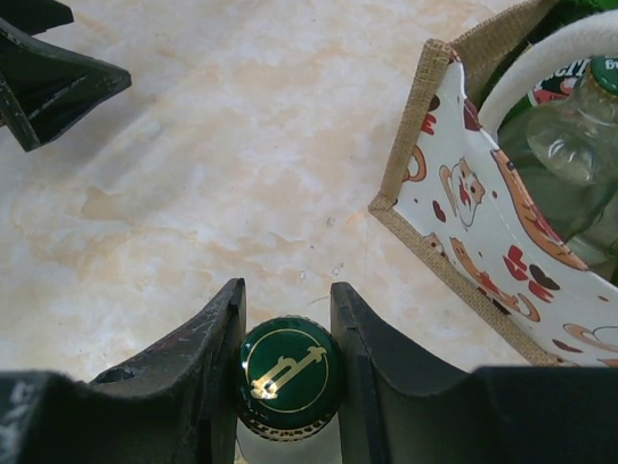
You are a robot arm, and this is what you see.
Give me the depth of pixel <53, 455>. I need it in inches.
1.6 in.

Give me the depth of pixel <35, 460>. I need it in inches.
1.5 in.

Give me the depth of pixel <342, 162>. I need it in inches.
14.1 in.

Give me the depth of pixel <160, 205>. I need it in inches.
13.3 in.

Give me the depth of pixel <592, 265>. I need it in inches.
12.3 in.

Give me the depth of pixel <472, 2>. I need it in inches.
17.7 in.

